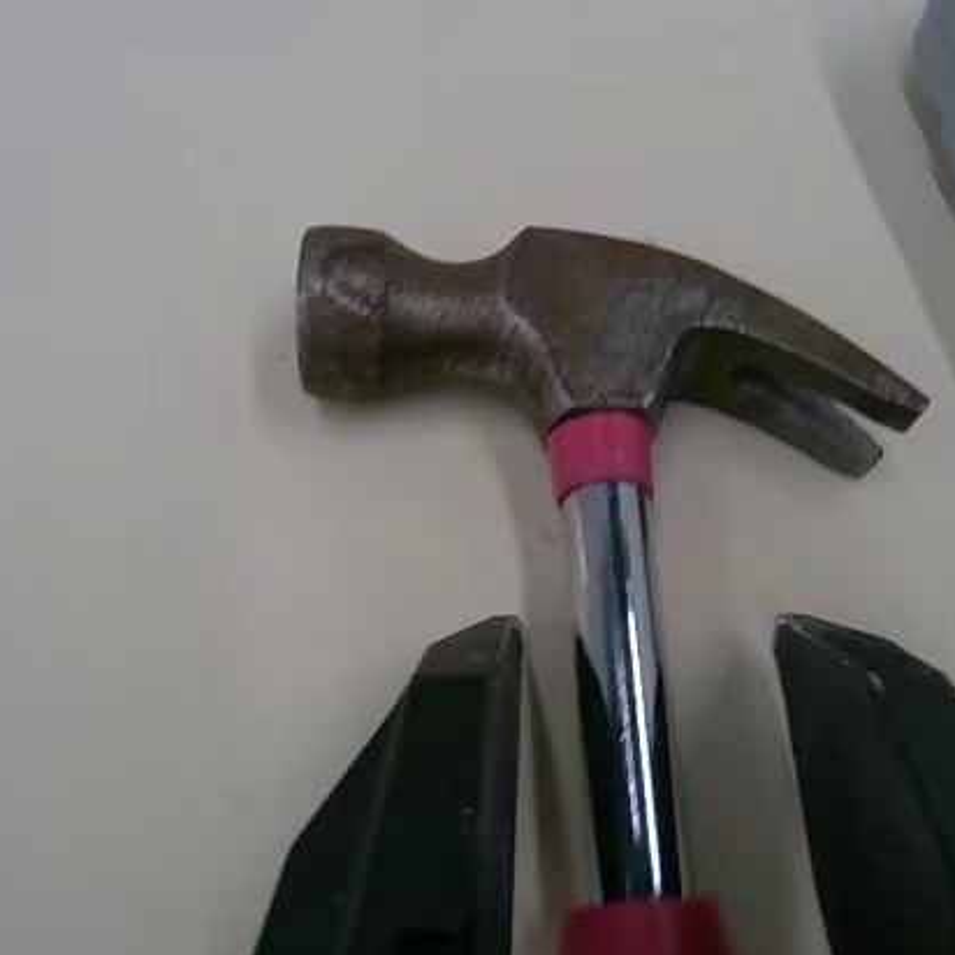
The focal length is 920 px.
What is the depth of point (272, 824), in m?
0.097
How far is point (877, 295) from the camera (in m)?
0.133
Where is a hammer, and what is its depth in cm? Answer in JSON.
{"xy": [599, 330], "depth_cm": 10.7}
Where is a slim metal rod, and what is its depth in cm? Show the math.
Pixel: (620, 666)
Edge pixels: (598, 486), (644, 898)
Span in the image = √((644 - 598)² + (898 - 486)²) = 415 px
Real span ≈ 4.3 cm
Distance from the camera = focal length × real span / span in the image = 920 × 4.3 / 415 = 9.5 cm
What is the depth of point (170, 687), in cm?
10.1
